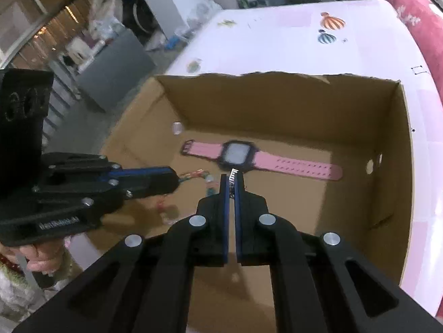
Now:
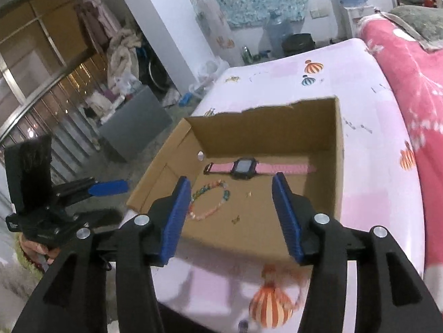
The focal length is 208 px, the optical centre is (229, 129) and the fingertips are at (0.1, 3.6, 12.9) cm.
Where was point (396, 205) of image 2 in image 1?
[430, 240]
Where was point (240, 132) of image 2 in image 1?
[236, 104]
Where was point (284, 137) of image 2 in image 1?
[306, 119]
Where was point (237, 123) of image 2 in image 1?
[234, 92]
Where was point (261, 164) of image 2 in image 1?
[263, 155]
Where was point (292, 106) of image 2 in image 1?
[327, 79]
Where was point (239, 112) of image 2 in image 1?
[238, 76]
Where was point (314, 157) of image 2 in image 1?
[339, 155]
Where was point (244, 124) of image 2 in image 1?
[244, 95]
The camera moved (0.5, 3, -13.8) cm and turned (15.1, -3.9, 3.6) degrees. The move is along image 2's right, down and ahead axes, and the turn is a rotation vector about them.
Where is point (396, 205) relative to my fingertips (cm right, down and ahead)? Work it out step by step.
In image 1: (430, 240)
Lens distortion: too large to triangulate
Depth by eye ≈ 20.0 cm
Right of the camera ≈ 22.7 cm
Down from the camera ≈ 10.3 cm
From the fingertips = (right, down, depth) - fingertips = (22.7, 10.3, 20.0) - (0.1, 3.6, 12.9) = (22.6, 6.7, 7.1) cm
If I closed now, would that point be between the fingertips? no
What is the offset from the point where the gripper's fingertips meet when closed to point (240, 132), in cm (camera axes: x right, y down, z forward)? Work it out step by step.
In image 1: (236, 104)
Lens distortion: small
With the camera's turn undone = (236, 104) rotated by (-15.1, 3.9, -3.6) degrees = (250, 158)
Shift in y = 158 - 132 = 26 px
Pixels from centre = 158 - 129 = 29 px
Depth = (focal length * move down - pixels from centre * move ahead) / shift = (208 * 3 - 29 * (-13.8)) / 26 = (624 - (-400.2)) / 26 = 1024.2 / 26 = 39.4 cm
Right of the camera = (x - centre x) * depth / focal length = (240 - 229) * 39.4 / 208 = 2.1 cm
Down from the camera = (y - centre y) * depth / focal length = (132 - 129) * 39.4 / 208 = 0.6 cm
From the fingertips = (right, down, depth) - fingertips = (2.1, 0.6, 39.4) - (0.1, 3.6, 12.9) = (2.0, -3.0, 26.5) cm
If I closed now, would that point be between the fingertips? no
